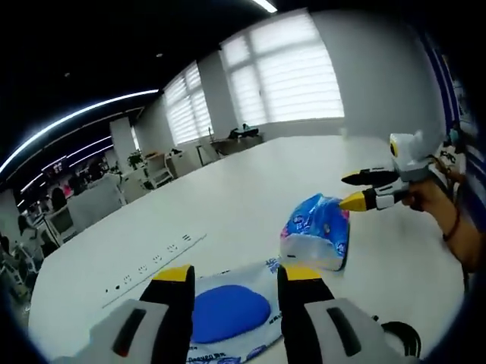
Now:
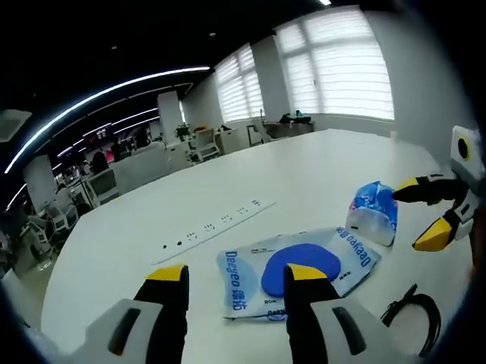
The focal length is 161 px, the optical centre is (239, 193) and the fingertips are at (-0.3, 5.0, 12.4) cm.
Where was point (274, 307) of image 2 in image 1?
[195, 354]
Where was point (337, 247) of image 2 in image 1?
[266, 285]
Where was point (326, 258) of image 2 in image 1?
[252, 300]
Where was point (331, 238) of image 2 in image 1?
[259, 275]
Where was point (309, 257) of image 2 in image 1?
[232, 301]
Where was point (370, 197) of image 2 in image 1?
[306, 219]
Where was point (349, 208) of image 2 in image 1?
[281, 236]
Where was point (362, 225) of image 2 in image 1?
[300, 253]
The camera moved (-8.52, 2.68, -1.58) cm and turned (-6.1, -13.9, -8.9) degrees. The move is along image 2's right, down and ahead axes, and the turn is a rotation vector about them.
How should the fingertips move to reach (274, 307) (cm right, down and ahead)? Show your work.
Match in image 1: (195, 354)
Lens distortion: too large to triangulate
Estimated depth ≈ 14.7 cm
Right of the camera ≈ 4.0 cm
Down from the camera ≈ 13.1 cm
Offset = (right, down, depth) − fingertips = (4.0, 13.1, 14.7) − (-0.3, 5.0, 12.4) = (4.3, 8.1, 2.3) cm
Is that point where the fingertips would close? no
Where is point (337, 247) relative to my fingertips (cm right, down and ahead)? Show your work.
Match in image 1: (266, 285)
Lens distortion: too large to triangulate
Estimated depth ≈ 19.6 cm
Right of the camera ≈ 14.4 cm
Down from the camera ≈ 8.0 cm
Offset = (right, down, depth) − fingertips = (14.4, 8.0, 19.6) − (-0.3, 5.0, 12.4) = (14.7, 3.0, 7.2) cm
Is that point where the fingertips would close? no
